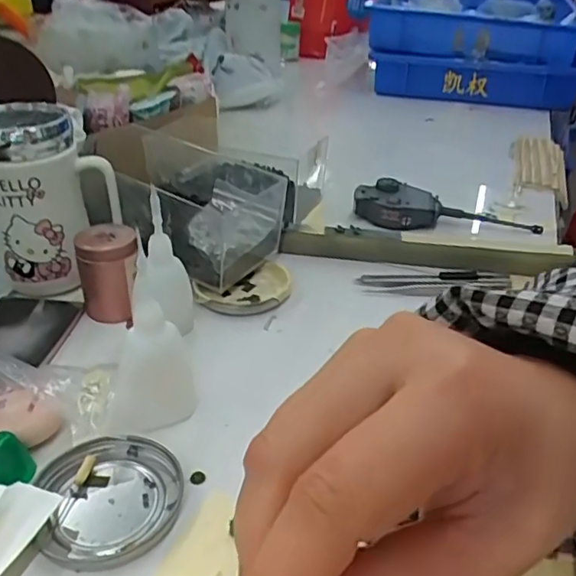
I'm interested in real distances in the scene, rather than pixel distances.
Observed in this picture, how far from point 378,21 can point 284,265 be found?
0.755 meters

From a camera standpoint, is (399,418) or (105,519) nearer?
(399,418)

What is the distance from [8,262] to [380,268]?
0.309 meters

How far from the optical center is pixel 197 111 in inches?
27.89

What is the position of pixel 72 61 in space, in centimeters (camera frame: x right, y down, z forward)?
(-25.6, -26.9, 70.8)

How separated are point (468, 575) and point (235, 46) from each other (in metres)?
1.081

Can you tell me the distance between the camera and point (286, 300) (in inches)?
19.00

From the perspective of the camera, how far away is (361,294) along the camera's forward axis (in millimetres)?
502

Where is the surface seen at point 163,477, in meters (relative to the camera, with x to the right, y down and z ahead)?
(-0.070, 0.106, 0.334)

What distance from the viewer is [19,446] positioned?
32.8cm

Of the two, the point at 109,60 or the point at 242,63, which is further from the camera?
the point at 242,63

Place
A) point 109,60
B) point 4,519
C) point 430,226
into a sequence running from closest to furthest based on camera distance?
point 4,519 < point 430,226 < point 109,60

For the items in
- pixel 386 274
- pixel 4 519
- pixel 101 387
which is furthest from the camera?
pixel 386 274

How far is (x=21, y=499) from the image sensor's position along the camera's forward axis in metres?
0.302

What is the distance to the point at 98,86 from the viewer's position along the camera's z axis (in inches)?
24.42

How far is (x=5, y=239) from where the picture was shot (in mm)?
458

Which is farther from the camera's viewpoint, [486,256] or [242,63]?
[242,63]

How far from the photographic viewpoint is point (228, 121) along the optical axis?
1.067 m

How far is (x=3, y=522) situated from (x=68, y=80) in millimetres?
466

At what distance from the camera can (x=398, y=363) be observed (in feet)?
0.476

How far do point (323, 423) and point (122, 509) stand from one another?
213 millimetres

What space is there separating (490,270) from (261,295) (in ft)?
0.679

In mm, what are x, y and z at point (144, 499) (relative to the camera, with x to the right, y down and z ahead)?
(-77, 114, 321)
